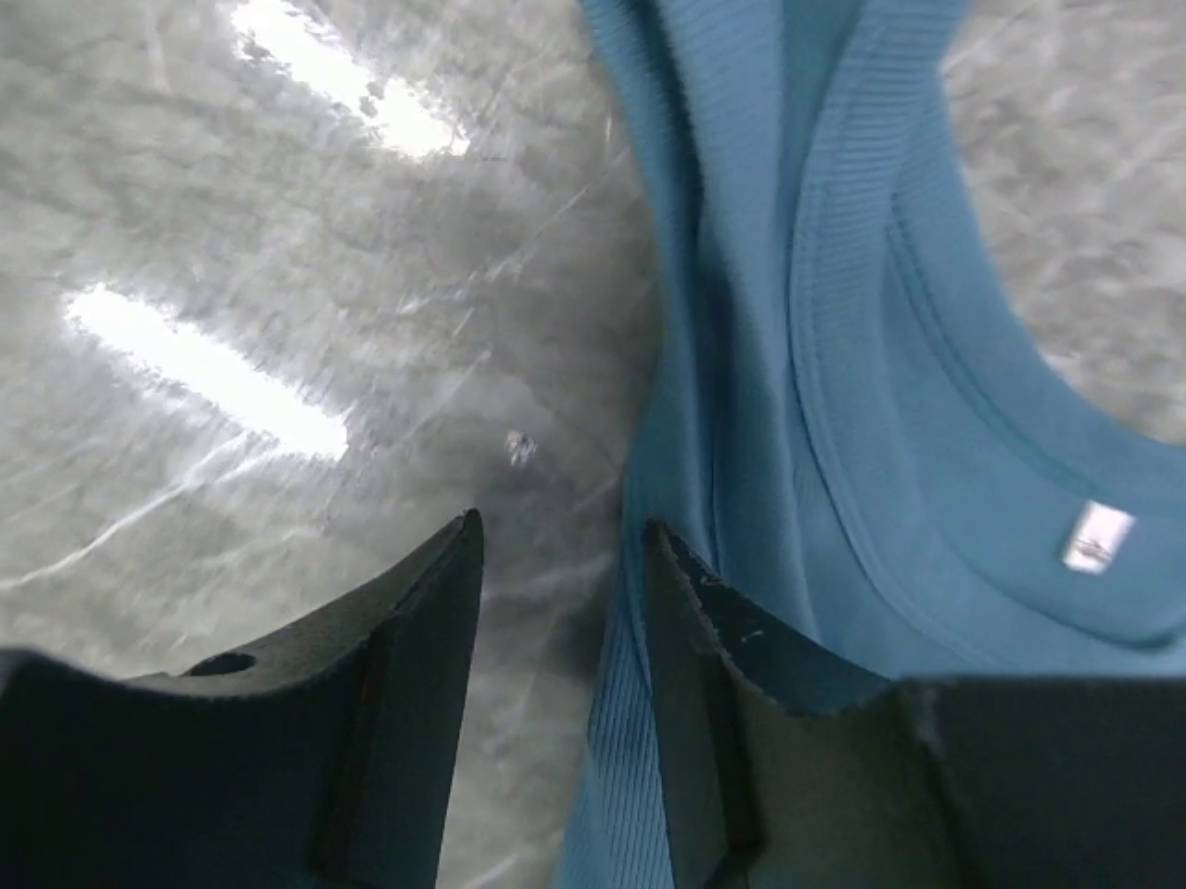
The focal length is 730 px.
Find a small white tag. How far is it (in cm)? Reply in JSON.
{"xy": [1101, 528], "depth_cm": 16.9}
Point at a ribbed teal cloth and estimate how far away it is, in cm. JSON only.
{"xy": [862, 443], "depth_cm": 15.4}
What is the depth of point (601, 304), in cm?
14.2
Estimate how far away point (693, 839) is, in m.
0.079
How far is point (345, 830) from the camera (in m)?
0.070
